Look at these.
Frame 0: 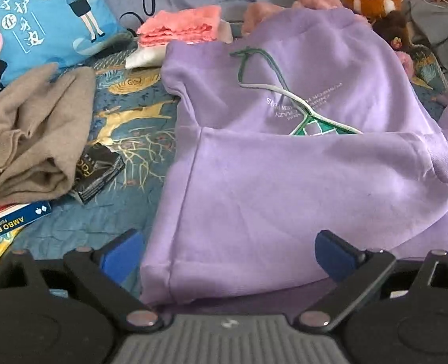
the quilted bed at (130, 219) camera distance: 26.8 centimeters
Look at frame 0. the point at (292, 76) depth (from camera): 40.5 centimeters
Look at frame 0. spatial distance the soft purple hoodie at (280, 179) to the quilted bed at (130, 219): 14.4 centimeters
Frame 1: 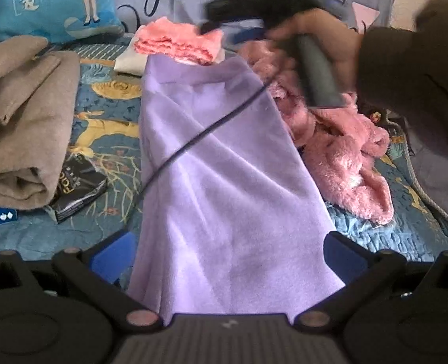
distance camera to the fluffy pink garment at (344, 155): 41.0 centimeters
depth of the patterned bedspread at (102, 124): 35.7 centimeters
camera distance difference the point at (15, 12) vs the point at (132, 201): 7.7 centimeters
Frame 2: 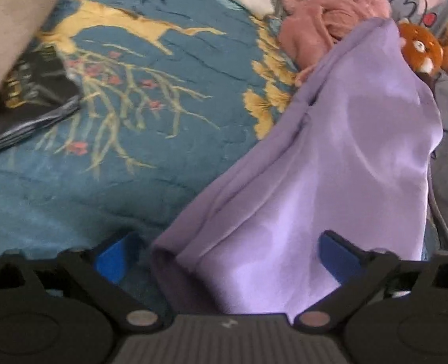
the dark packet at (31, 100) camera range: 13.5 centimeters
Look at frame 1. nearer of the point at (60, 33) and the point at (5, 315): The point at (5, 315)
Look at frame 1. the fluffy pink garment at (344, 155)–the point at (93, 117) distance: 36.1 centimeters
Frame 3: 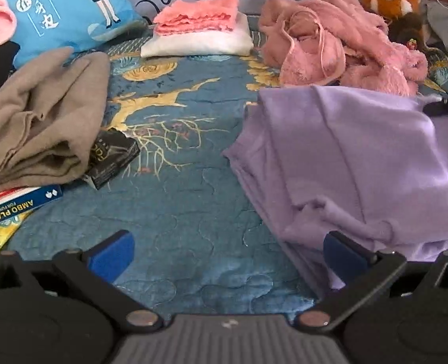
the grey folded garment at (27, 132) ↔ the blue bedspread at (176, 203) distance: 19.6 centimeters
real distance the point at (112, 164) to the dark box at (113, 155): 1.1 centimeters
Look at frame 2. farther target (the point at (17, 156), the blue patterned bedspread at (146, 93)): The blue patterned bedspread at (146, 93)
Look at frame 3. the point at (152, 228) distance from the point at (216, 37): 39.4 centimeters
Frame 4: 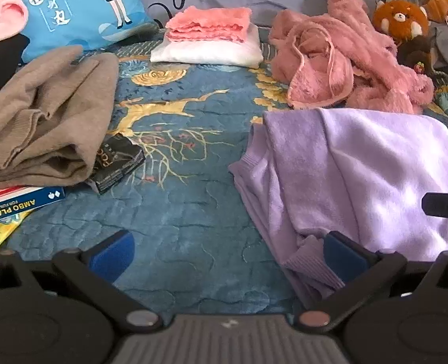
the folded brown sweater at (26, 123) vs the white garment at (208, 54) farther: The white garment
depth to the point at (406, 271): 8.3 centimeters
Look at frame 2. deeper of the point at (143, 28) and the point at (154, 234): The point at (143, 28)
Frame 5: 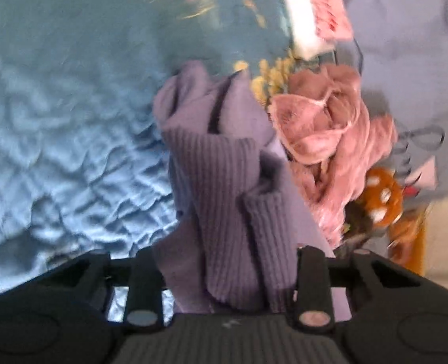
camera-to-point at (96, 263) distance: 8.7 centimeters
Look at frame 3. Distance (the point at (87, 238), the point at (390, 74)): 42.6 centimeters
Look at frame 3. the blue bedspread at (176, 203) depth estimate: 26.9 centimeters
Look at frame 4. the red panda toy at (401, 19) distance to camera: 53.3 centimeters
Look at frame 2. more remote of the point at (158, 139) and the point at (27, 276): The point at (158, 139)
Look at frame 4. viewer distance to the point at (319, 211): 24.2 centimeters
